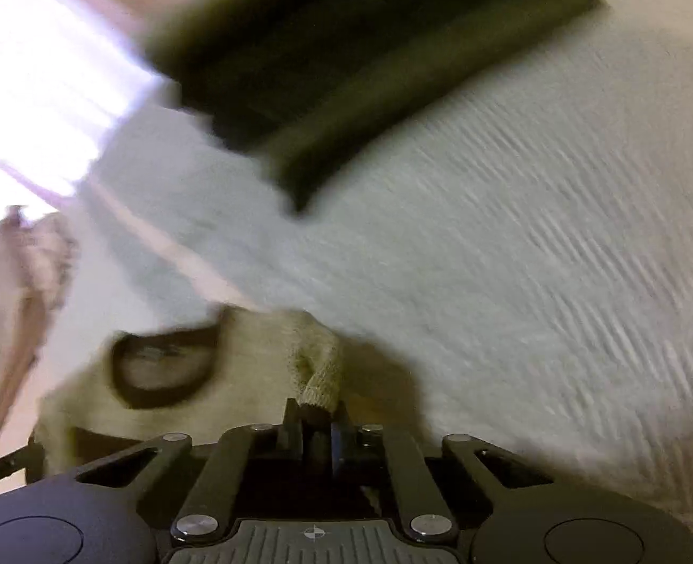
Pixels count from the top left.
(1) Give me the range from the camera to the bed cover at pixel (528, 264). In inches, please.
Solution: 6.1 in
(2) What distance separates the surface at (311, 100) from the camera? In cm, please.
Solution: 22.2 cm
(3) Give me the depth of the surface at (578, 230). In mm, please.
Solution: 151 mm
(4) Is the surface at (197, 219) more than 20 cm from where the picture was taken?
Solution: yes
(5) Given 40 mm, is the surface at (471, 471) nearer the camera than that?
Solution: no
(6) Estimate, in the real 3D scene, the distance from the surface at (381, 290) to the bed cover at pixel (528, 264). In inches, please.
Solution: 2.8 in
